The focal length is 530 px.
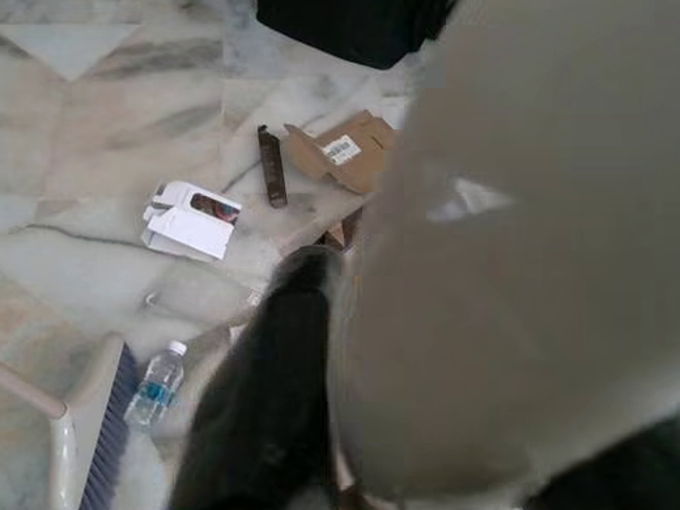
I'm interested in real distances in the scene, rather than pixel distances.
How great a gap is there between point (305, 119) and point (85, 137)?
396mm

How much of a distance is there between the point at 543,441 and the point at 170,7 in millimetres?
1240

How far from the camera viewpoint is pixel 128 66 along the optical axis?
1015mm

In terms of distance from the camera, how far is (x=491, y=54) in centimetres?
6.9

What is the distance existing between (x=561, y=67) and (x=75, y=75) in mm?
1115

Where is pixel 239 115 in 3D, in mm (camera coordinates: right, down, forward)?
(-187, -260, 981)

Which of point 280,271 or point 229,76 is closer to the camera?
point 280,271

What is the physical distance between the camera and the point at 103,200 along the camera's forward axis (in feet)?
2.844

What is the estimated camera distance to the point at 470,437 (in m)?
0.074

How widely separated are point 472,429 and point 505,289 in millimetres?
21

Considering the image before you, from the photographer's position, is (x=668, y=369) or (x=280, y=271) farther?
(x=280, y=271)

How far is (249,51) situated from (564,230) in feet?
3.624

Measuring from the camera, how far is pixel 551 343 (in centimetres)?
6.6

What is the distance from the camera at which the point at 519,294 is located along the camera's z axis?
6.7 centimetres

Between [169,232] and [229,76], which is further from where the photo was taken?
[229,76]

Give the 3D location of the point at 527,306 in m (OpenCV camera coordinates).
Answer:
(0.023, 0.006, 0.067)

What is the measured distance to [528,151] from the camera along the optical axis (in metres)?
0.066

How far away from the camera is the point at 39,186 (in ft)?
2.846

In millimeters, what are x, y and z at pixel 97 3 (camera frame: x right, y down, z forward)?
(-513, -532, 1094)

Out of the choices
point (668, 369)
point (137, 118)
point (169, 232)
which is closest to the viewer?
point (668, 369)

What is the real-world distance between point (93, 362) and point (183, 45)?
691 mm

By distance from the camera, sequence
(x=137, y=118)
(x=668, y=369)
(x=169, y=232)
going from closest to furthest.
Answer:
(x=668, y=369)
(x=169, y=232)
(x=137, y=118)

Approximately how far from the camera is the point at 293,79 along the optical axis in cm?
104.2
